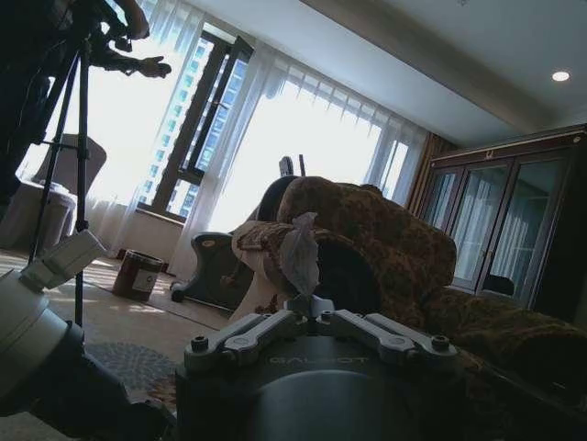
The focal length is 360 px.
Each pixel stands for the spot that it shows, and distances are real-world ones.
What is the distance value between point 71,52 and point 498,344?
186.6cm

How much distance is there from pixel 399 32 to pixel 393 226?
1.81 metres

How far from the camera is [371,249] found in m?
1.54

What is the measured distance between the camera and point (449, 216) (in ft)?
10.90

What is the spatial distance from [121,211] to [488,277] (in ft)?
9.95

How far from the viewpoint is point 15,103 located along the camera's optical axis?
127.1 centimetres

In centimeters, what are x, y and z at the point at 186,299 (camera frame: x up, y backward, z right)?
(-54.5, -251.3, -72.0)

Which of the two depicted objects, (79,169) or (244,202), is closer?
(79,169)

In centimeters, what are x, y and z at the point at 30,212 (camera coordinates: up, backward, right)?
(6.2, -230.8, -168.0)

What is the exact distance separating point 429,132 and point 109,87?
3.18 metres

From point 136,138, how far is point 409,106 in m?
2.55

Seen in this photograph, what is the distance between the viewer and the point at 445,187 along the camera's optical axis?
3.57m

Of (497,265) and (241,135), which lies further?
(241,135)

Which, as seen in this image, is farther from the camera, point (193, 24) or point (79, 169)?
point (193, 24)

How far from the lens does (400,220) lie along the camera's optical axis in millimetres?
1743

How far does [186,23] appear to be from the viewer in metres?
3.19

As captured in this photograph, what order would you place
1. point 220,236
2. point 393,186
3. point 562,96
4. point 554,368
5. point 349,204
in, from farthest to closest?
point 393,186 → point 562,96 → point 220,236 → point 349,204 → point 554,368

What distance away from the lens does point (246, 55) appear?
3341 millimetres

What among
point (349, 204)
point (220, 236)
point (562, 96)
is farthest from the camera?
point (562, 96)

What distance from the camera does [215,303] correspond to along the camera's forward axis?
2522 millimetres

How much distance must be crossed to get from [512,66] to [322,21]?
59.32 inches

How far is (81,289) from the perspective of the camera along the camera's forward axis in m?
1.17

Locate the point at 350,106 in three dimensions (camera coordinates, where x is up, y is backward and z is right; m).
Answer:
(1.182, -3.648, 0.627)
